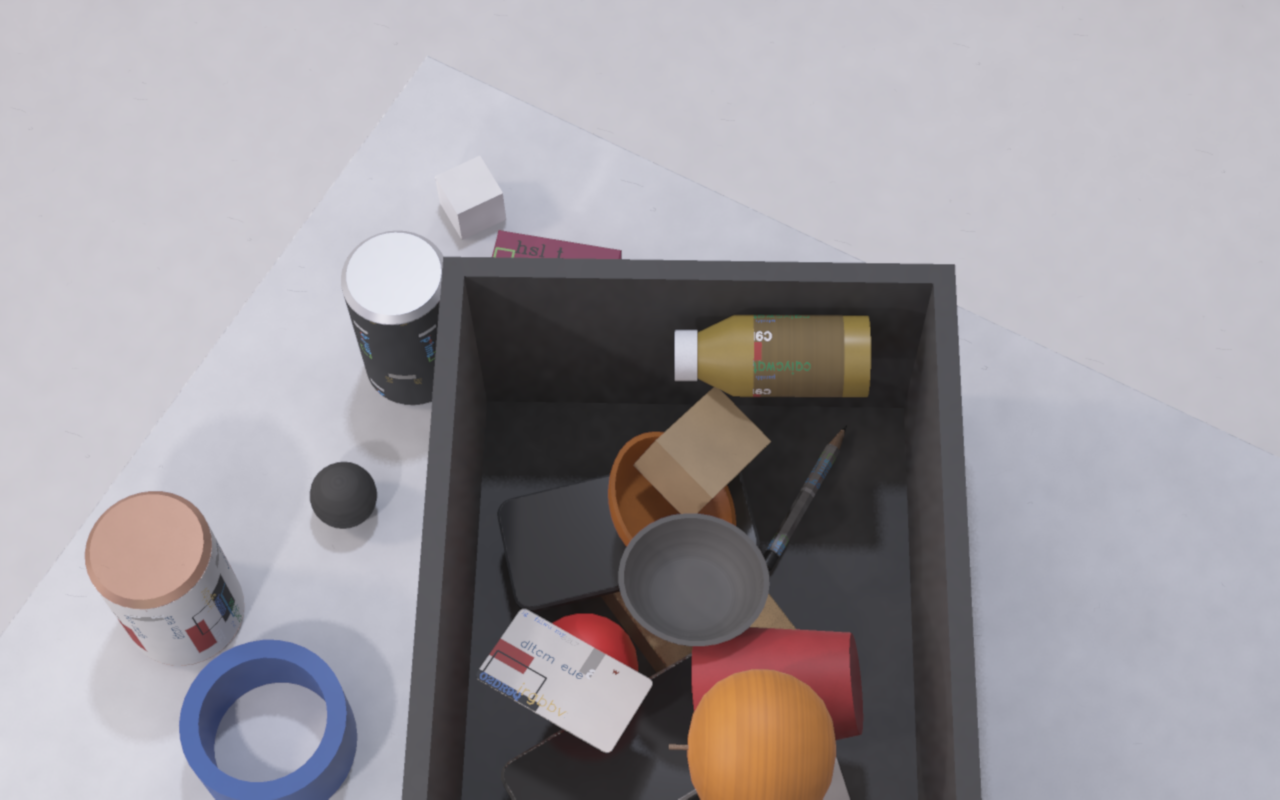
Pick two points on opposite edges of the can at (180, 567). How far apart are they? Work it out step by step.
Physical size ≈ 7.1 cm
Endpoints: (115, 614), (217, 542)
Apparent size = √((217 - 115)² + (614 - 542)²) = 125 px
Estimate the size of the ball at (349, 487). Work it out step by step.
Physical size ≈ 4.2 cm
Endpoints: (319, 518), (367, 471)
Apparent size = √((367 - 319)² + (518 - 471)²) = 67 px
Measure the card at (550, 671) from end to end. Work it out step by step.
Physical size ≈ 8.5 cm
Endpoints: (498, 642), (630, 717)
Apparent size = √((630 - 498)² + (717 - 642)²) = 152 px
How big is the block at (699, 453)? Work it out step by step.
Physical size ≈ 6.9 cm
Endpoints: (660, 492), (741, 413)
Apparent size = √((741 - 660)² + (492 - 413)²) = 113 px
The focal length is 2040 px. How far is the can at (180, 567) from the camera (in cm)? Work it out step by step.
Distance from the camera = focal length × physical size / apparent size = 2040 × 7.1 / 125 = 115.9 cm
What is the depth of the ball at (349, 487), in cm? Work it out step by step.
Distance from the camera = focal length × physical size / apparent size = 2040 × 4.2 / 67 = 127.9 cm
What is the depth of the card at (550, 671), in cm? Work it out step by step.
Distance from the camera = focal length × physical size / apparent size = 2040 × 8.5 / 152 = 114.1 cm
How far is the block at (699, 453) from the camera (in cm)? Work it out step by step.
Distance from the camera = focal length × physical size / apparent size = 2040 × 6.9 / 113 = 124.6 cm
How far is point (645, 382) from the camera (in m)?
1.313
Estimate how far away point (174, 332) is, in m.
2.288
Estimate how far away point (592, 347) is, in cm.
127.1
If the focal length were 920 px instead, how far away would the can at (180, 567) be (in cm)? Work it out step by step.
Distance from the camera = focal length × physical size / apparent size = 920 × 7.1 / 125 = 52.3 cm
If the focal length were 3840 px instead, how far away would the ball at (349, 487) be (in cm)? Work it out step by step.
Distance from the camera = focal length × physical size / apparent size = 3840 × 4.2 / 67 = 240.7 cm
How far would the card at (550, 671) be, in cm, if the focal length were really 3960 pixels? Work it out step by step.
Distance from the camera = focal length × physical size / apparent size = 3960 × 8.5 / 152 = 221.4 cm
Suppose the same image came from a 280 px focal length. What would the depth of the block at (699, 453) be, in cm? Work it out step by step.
Distance from the camera = focal length × physical size / apparent size = 280 × 6.9 / 113 = 17.1 cm
